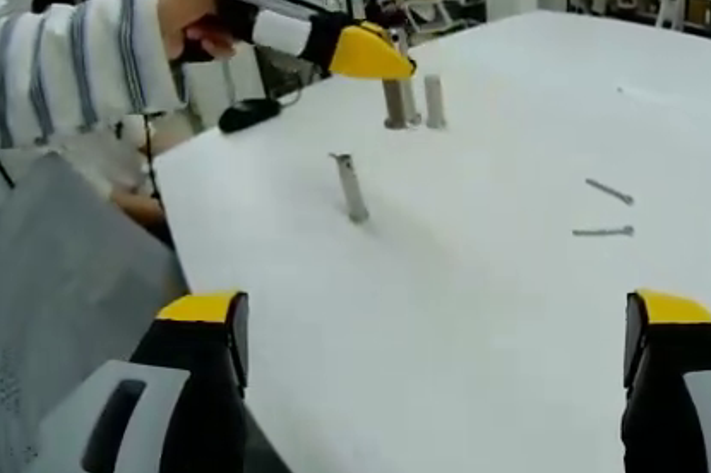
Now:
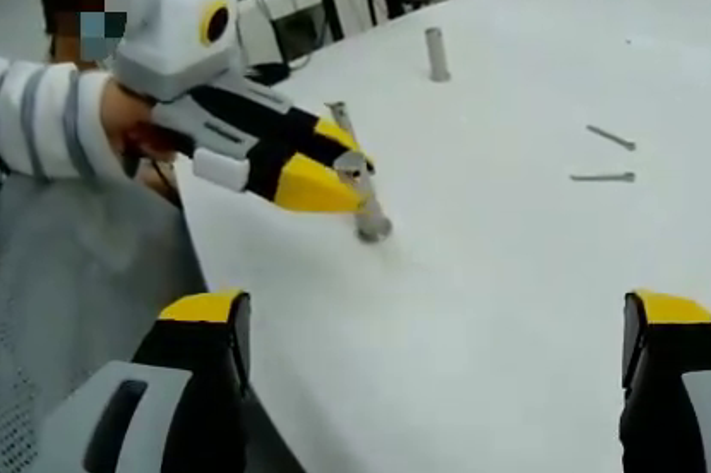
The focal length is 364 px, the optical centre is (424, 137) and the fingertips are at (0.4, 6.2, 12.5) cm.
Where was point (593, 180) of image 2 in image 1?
[593, 235]
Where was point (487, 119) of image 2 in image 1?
[487, 171]
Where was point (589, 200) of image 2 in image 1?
[588, 253]
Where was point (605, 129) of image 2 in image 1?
[604, 183]
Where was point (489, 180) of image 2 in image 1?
[492, 235]
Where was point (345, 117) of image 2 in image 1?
[350, 169]
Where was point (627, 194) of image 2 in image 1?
[626, 246]
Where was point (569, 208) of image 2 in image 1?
[569, 260]
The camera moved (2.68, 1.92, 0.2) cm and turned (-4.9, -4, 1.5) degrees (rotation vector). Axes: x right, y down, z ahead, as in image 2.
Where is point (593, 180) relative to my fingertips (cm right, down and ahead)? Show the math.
In image 1: (593, 235)
Lens distortion: too large to triangulate
Depth ≈ 25.8 cm
Right of the camera ≈ 13.0 cm
Down from the camera ≈ 3.3 cm
From the fingertips = (right, down, depth) - fingertips = (13.0, 3.3, 25.8) - (0.4, 6.2, 12.5) = (12.6, -2.9, 13.3) cm
Between the fingers? no
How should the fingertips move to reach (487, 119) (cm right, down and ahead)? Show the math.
In image 1: (487, 171)
Lens distortion: small
Without the rotation = (487, 171) rotated by (4.9, 4, -1.5) degrees = (514, 138)
Parallax in x = 514 - 487 = 27 px
Pixels from centre = 514 - 424 = 90 px
Depth = (focal length × move right - pixels from centre × move ahead) / parallax = (364 × 2.68 - 90 × 0.2) / 27 = (975.52 - 18) / 27 = 957.52 / 27 = 35.5 cm
Right of the camera = (x - centre x) × depth / focal length = (487 - 424) × 35.5 / 364 = 6.1 cm
Down from the camera = (y - centre y) × depth / focal length = (119 - 137) × 35.5 / 364 = -1.8 cm
From the fingertips = (right, down, depth) - fingertips = (6.1, -1.8, 35.5) - (0.4, 6.2, 12.5) = (5.7, -8.0, 23.0) cm
Between the fingers? no
